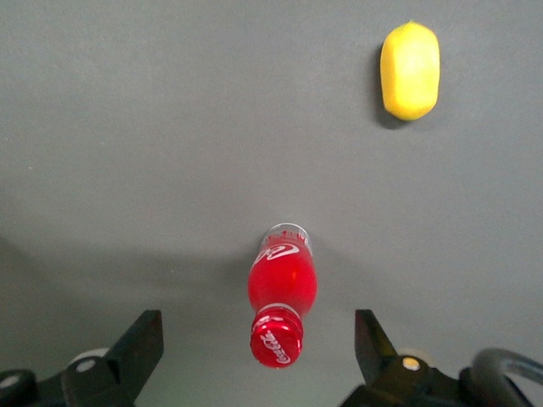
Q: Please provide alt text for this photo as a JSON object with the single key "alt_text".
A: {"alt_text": "A red bottle with white lettering and a yellow lemon-like object on a plain grey surface, with black gripper fingers at the bottom edge."}
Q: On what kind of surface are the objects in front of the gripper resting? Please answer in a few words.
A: A plain grey surface
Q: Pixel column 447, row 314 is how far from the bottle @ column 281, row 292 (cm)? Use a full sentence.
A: From the bottle @ column 281, row 292 to pixel column 447, row 314 it is 25.0 cm.
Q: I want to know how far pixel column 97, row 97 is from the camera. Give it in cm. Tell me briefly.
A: Pixel column 97, row 97 sits 33.4 cm from the camera.
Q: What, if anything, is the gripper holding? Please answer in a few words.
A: Nothing
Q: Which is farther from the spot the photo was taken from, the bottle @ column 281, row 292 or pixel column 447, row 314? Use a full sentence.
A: Given the bottle @ column 281, row 292 and pixel column 447, row 314, the farther one from the lens is pixel column 447, row 314.
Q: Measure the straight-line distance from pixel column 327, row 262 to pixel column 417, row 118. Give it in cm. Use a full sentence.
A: From pixel column 327, row 262 to pixel column 417, row 118 it is 16.8 cm.
